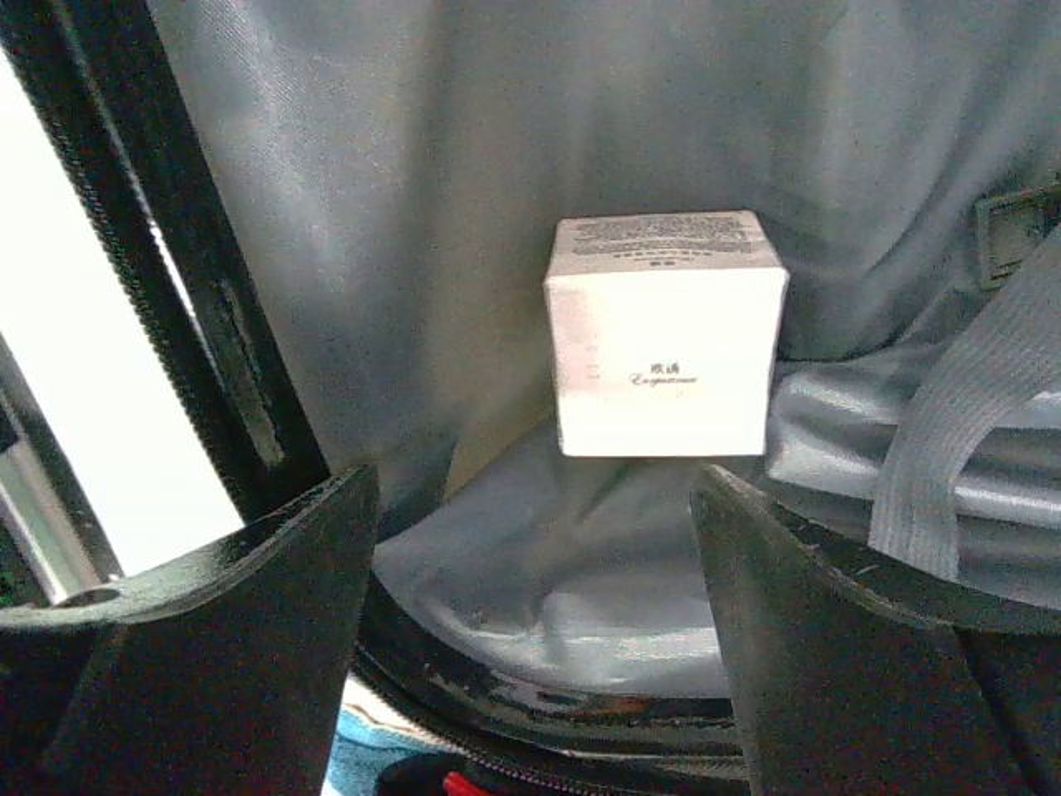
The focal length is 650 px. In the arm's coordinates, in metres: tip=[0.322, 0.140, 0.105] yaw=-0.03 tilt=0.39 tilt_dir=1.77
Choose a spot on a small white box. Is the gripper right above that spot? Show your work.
Small white box: at (663, 332)
Going straight down, the gripper lands at: (552, 363)
Offset right in the image ~ 0.029 m
Offset up in the image ~ 0.026 m
Image right, in the arm's axes = (cos(yaw), sin(yaw)) = (cos(-0.03), sin(-0.03)) = (1.000, -0.030)
Image up, in the arm's axes = (-sin(yaw), cos(yaw)) = (0.030, 1.000)
Move = offset right * image right + offset up * image up = 0.029 * (1.000, -0.030) + 0.026 * (0.030, 1.000) = (0.030, 0.025) m
New position = tip + move = (0.322, 0.140) + (0.030, 0.025) = (0.352, 0.165) m
Length of the move = sqrt(0.030**2 + 0.025**2) = 0.039 m
Lined up (within 0.02 m)? 0.039 >= 0.02, so no
